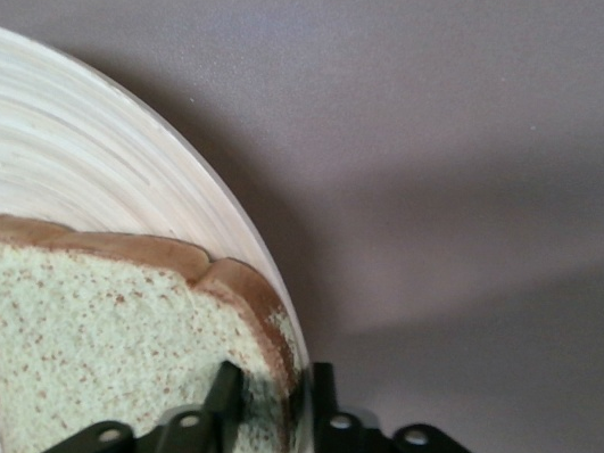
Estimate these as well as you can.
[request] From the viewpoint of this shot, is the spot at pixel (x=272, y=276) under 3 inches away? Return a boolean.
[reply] false
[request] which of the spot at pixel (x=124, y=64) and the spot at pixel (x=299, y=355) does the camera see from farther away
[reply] the spot at pixel (x=124, y=64)
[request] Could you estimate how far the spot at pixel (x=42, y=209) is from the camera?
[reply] 6.3 inches
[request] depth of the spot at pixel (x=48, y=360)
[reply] 6.1 inches
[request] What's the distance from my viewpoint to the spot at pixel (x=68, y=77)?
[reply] 5.4 inches
